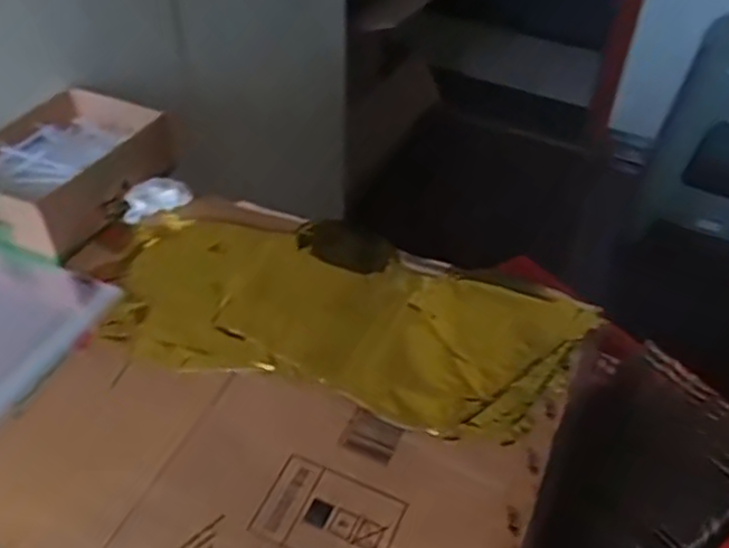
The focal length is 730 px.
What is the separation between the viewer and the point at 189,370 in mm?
581

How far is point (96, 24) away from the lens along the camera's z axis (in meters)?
0.95

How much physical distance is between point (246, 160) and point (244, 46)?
0.680ft

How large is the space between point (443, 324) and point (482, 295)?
0.07 meters

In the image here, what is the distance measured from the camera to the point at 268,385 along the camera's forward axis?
22.67 inches

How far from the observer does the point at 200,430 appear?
0.54m

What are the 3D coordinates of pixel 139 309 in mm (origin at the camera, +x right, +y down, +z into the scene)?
(-200, 31, 645)

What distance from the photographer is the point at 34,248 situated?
0.67 metres

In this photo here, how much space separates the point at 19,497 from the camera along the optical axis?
49.9 centimetres

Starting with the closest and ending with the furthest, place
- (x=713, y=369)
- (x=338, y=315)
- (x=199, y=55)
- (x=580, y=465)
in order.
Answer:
1. (x=338, y=315)
2. (x=580, y=465)
3. (x=199, y=55)
4. (x=713, y=369)

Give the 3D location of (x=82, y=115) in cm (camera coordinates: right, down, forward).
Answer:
(-30.3, -17.0, 77.6)

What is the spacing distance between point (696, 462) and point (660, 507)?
80 mm

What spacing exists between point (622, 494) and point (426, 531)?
40.6 cm

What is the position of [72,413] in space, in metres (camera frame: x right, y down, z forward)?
(-0.221, 0.105, 0.549)

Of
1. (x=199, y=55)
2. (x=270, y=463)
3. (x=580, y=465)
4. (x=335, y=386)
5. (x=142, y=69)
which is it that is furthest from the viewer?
(x=199, y=55)

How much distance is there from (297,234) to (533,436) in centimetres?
29.8

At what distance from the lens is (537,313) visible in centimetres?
65.8

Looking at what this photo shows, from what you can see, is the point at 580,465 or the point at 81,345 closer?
the point at 81,345

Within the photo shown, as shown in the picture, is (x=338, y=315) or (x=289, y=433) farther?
(x=338, y=315)

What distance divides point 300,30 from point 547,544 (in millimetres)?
887

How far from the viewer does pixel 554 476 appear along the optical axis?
80.0cm

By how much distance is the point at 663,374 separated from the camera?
94.0 cm

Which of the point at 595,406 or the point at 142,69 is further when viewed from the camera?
the point at 142,69
